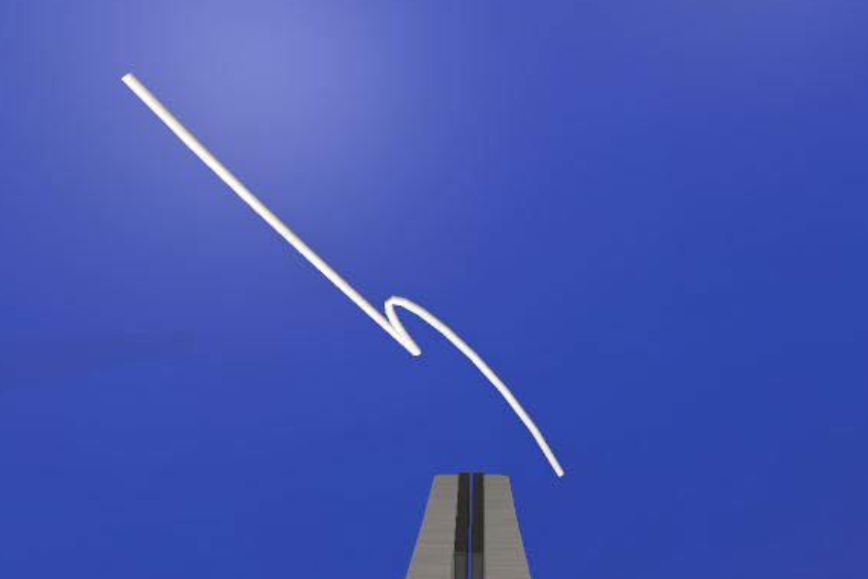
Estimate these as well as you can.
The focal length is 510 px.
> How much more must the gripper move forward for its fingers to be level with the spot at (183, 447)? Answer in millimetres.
120
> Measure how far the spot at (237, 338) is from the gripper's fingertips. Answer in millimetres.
155
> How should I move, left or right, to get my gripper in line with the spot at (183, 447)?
left
